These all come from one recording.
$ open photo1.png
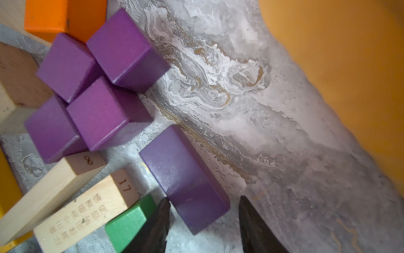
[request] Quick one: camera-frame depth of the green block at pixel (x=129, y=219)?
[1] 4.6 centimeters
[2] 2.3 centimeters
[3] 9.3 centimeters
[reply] [3] 9.3 centimeters
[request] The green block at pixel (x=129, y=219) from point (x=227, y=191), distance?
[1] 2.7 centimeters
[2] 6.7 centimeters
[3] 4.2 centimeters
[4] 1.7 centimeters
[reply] [2] 6.7 centimeters
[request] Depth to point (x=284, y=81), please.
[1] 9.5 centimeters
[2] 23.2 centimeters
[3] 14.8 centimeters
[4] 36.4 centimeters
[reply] [1] 9.5 centimeters
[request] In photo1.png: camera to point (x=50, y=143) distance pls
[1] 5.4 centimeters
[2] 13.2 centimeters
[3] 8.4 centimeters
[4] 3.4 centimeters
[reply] [3] 8.4 centimeters
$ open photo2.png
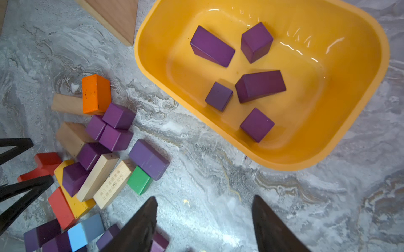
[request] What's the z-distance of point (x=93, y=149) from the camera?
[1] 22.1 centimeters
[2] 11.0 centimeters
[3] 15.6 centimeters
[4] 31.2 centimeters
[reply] [1] 22.1 centimeters
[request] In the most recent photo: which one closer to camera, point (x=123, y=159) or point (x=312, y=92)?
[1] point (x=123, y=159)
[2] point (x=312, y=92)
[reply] [2] point (x=312, y=92)
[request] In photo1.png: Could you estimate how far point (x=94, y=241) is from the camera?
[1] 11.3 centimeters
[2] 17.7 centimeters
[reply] [1] 11.3 centimeters
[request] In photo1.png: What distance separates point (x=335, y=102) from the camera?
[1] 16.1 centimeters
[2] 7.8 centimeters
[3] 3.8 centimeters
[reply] [2] 7.8 centimeters
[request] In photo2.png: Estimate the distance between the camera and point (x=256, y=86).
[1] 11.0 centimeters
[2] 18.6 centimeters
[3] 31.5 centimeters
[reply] [2] 18.6 centimeters
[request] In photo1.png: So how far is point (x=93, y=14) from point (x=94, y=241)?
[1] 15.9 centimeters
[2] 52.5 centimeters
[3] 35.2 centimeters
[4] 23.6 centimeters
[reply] [1] 15.9 centimeters
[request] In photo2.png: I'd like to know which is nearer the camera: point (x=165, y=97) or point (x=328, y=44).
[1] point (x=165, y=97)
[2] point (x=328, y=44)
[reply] [2] point (x=328, y=44)
